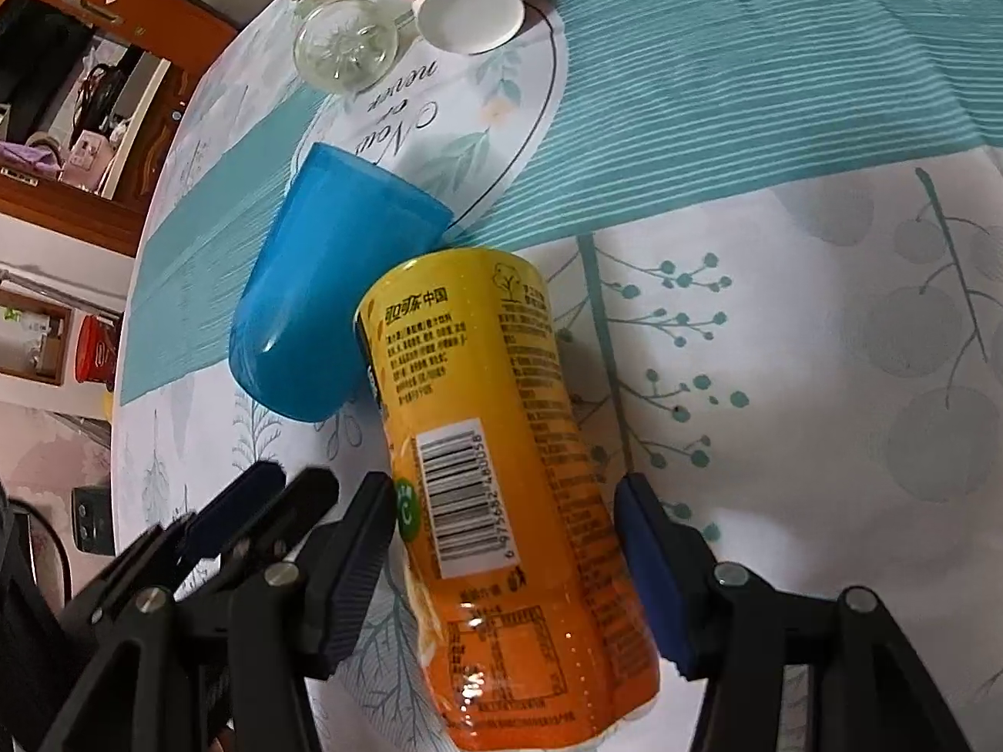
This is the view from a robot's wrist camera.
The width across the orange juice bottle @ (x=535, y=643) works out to 2 inches.
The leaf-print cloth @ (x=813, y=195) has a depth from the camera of 5 inches.
